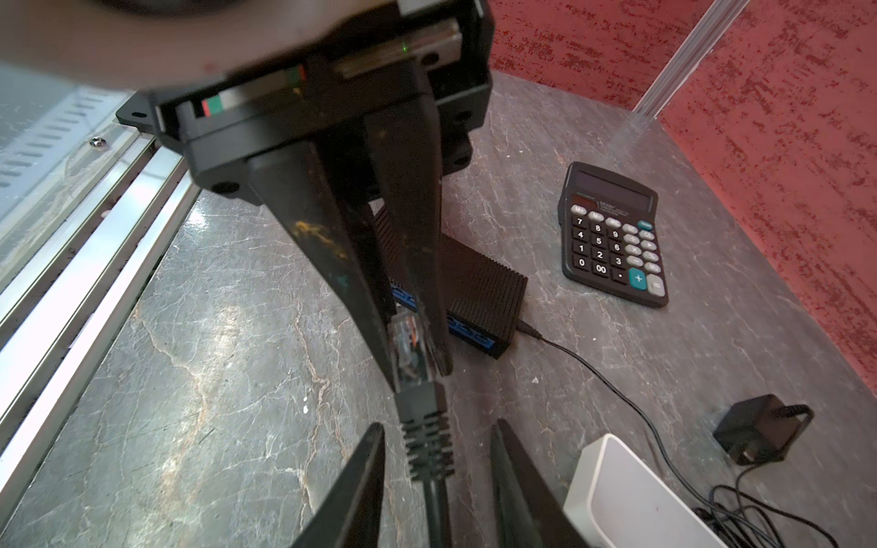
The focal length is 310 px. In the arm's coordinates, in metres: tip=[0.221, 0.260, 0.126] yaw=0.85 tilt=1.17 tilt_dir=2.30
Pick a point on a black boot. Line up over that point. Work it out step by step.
Black boot: at (427, 445)
Going straight down, the gripper lands at: (429, 441)
Error right in the picture: about -0.005 m
Error up in the picture: about -0.003 m
Picture right, in the arm's axes = (cos(yaw), sin(yaw)) = (cos(0.85), sin(0.85)) = (0.660, 0.751)
Picture up, in the arm's axes = (-sin(yaw), cos(yaw)) = (-0.751, 0.660)
Move = error right * picture right + error up * picture up = -0.005 * (0.660, 0.751) + (-0.003) * (-0.751, 0.660) = (-0.001, -0.006) m
New position = tip + move = (0.221, 0.260) + (-0.001, -0.006) = (0.220, 0.254) m
Distance to move = sqrt((-0.001)^2 + (-0.006)^2) = 0.006 m
Already lined up (within 0.02 m)? 0.006 < 0.02, so yes
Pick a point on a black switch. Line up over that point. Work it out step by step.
Black switch: at (484, 289)
Going straight down, the gripper lands at: (429, 441)
Error right in the picture: about 0.069 m
Error up in the picture: about 0.123 m
Picture right, in the arm's axes = (cos(yaw), sin(yaw)) = (cos(0.85), sin(0.85)) = (0.660, 0.751)
Picture up, in the arm's axes = (-sin(yaw), cos(yaw)) = (-0.751, 0.660)
Move = error right * picture right + error up * picture up = 0.069 * (0.660, 0.751) + 0.123 * (-0.751, 0.660) = (-0.047, 0.133) m
New position = tip + move = (0.221, 0.260) + (-0.047, 0.133) = (0.174, 0.393) m
Distance to move = sqrt((-0.047)^2 + 0.133^2) = 0.141 m
Already lined up (within 0.02 m)? 0.141 >= 0.02, so no
